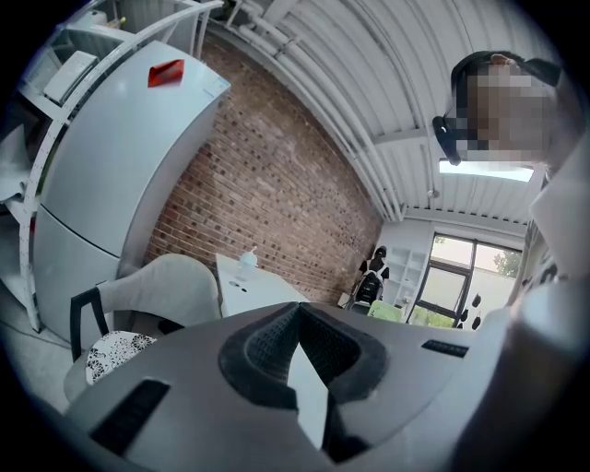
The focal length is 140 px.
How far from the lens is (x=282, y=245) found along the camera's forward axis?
1.47 metres

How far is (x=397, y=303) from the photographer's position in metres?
2.01

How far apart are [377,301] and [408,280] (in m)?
2.34

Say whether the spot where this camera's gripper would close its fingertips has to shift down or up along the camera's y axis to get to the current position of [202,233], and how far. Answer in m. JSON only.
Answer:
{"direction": "up", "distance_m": 0.070}

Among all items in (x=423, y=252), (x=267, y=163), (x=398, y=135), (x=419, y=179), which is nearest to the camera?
(x=267, y=163)

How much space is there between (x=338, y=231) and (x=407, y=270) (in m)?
1.57

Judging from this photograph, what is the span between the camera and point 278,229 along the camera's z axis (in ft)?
4.61

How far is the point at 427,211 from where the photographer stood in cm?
230.4

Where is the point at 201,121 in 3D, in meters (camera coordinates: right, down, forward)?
(-0.446, -0.532, 0.460)

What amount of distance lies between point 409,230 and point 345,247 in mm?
1694

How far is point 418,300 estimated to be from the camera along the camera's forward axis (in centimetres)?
219.8

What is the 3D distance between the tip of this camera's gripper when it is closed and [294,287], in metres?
1.68

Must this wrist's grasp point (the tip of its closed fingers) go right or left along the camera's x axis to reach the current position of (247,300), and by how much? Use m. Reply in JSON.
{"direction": "left", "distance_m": 0.217}

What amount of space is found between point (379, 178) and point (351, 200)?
0.69 meters

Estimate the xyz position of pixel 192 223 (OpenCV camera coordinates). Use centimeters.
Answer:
(-81.6, -9.5, 92.9)

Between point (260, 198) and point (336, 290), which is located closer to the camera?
point (260, 198)

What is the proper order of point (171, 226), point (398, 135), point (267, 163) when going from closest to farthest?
point (171, 226) → point (267, 163) → point (398, 135)

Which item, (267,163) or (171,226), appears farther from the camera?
(267,163)

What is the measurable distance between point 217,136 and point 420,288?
13.125ft

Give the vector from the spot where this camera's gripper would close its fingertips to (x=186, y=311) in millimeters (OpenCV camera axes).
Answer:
(-450, 247, 319)

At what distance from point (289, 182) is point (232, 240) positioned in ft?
2.62

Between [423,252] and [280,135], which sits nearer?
[280,135]

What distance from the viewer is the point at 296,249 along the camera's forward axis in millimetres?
1592

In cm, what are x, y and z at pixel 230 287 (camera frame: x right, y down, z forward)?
(-29.9, 23.1, 56.9)

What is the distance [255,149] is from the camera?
110.8 centimetres

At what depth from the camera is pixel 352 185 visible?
2.04 metres

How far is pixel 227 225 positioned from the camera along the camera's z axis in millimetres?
1100
